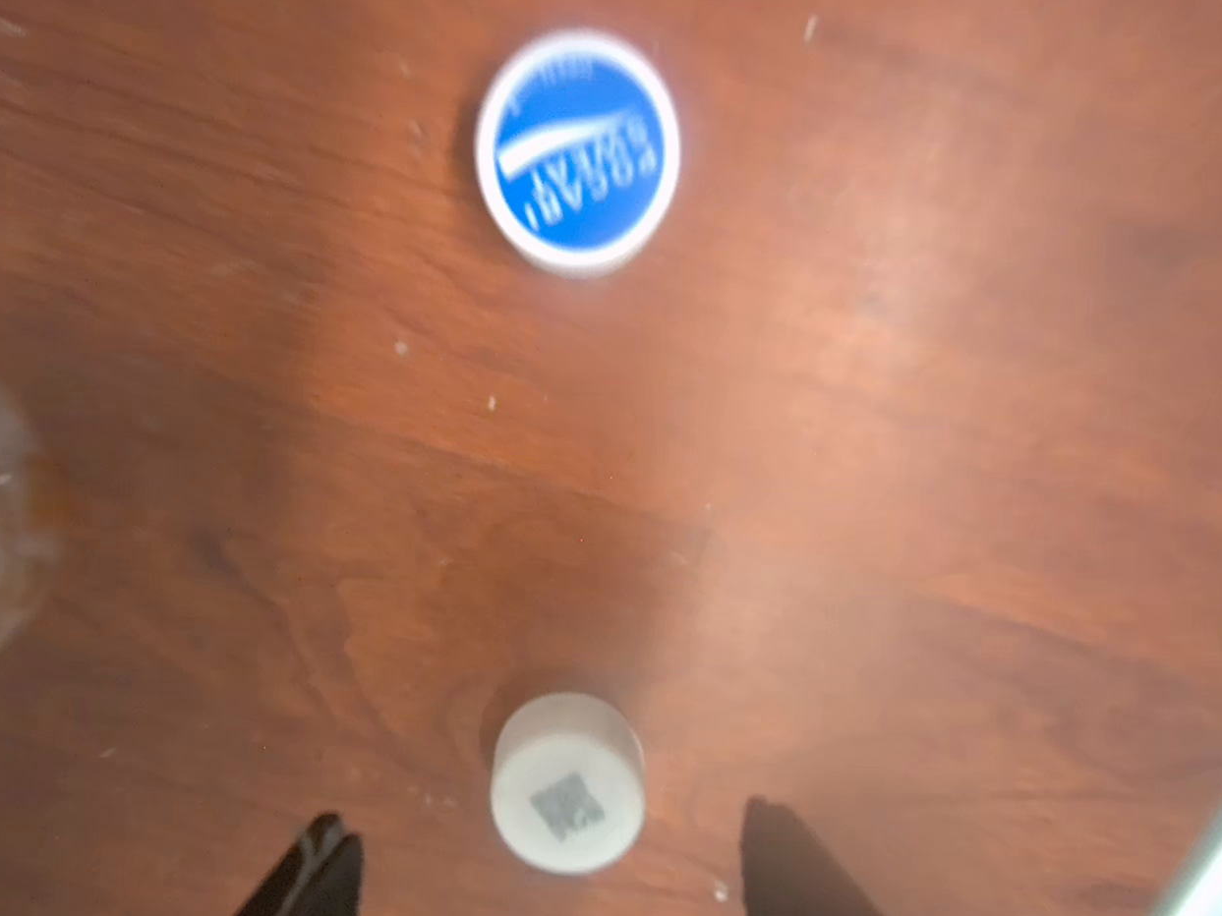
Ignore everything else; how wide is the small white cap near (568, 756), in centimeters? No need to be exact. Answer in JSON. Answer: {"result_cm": 3}
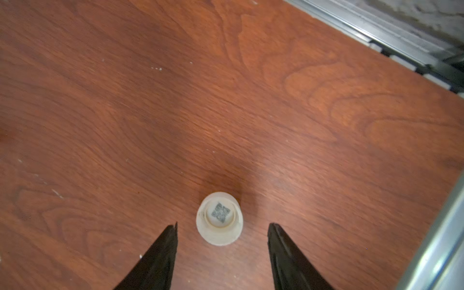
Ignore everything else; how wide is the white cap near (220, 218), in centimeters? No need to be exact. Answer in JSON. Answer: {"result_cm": 3}
